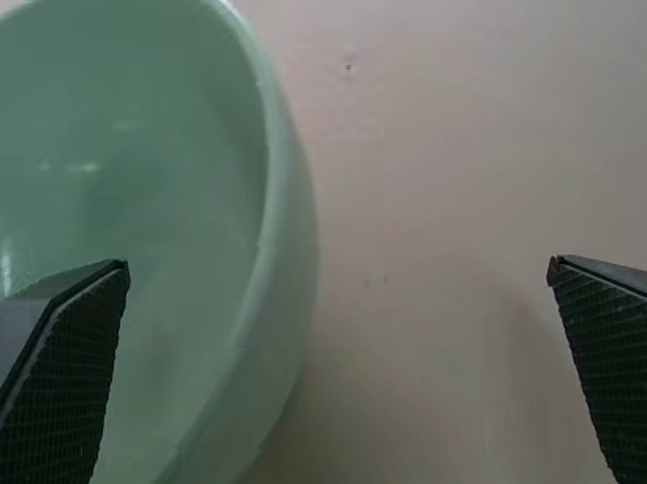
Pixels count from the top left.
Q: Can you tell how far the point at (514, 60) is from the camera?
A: Around 0.142 metres.
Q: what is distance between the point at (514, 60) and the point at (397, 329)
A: Around 0.067 metres.
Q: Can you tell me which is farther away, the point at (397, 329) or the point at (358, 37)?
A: The point at (358, 37).
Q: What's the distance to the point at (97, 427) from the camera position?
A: Around 0.085 metres.
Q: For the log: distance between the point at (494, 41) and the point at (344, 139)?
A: Around 0.042 metres.
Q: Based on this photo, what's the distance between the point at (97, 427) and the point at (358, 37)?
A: Around 0.121 metres.
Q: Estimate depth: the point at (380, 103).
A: Around 0.154 metres.
